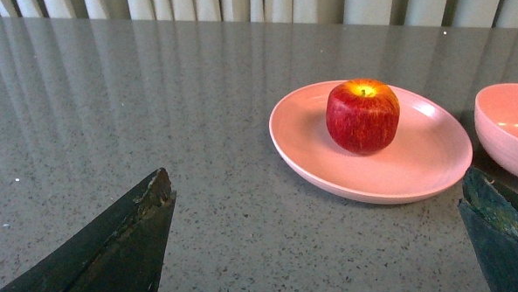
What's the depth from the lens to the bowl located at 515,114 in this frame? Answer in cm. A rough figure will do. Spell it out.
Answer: Thirty-seven centimetres.
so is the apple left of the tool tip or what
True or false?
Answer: False.
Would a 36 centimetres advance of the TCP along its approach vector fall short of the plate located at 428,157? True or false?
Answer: False.
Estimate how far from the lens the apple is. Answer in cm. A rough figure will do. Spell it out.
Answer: Thirty centimetres.
